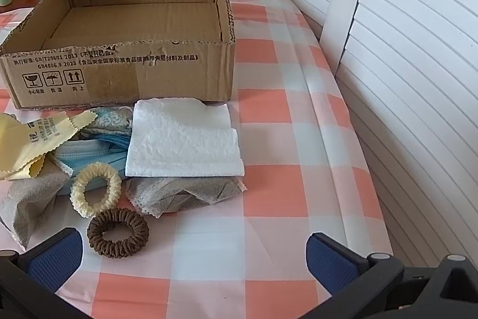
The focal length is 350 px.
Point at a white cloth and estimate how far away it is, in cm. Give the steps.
Position in the image: (179, 137)
Edges: (131, 137), (237, 137)
Size in the image = 237 − 131 = 106 px
Actual size ≈ 9.6 cm
Depth = focal length × actual size ÷ size in the image = 350 × 9.6 ÷ 106 = 31.7 cm
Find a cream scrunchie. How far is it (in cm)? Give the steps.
Position in the image: (96, 170)
Edges: (70, 200), (119, 177)
Size in the image = √((119 − 70)² + (200 − 177)²) = 54 px
Actual size ≈ 4.5 cm
Depth = focal length × actual size ÷ size in the image = 350 × 4.5 ÷ 54 = 29.2 cm
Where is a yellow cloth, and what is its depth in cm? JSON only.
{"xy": [10, 151], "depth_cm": 28.5}
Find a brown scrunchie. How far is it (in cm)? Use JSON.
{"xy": [104, 221], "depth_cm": 26.6}
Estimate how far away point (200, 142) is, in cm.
31.1
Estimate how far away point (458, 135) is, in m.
0.306
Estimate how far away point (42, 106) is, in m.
0.368
